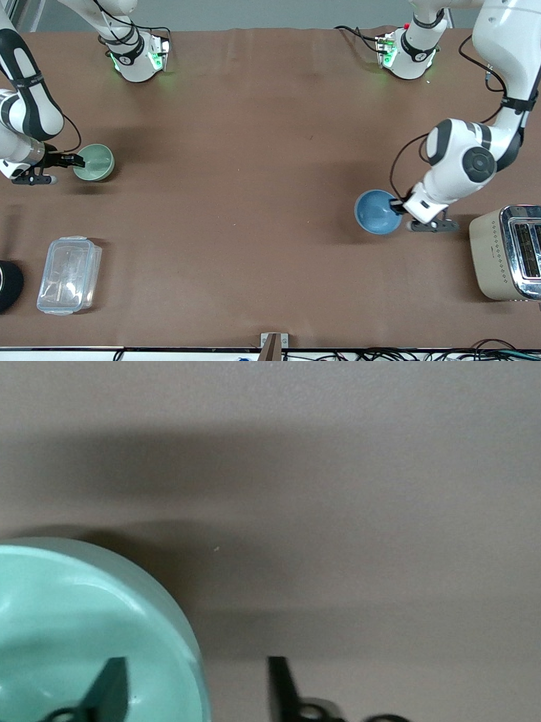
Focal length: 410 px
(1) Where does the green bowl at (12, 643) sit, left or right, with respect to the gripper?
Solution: left
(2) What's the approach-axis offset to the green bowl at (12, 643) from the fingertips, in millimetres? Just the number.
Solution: 36
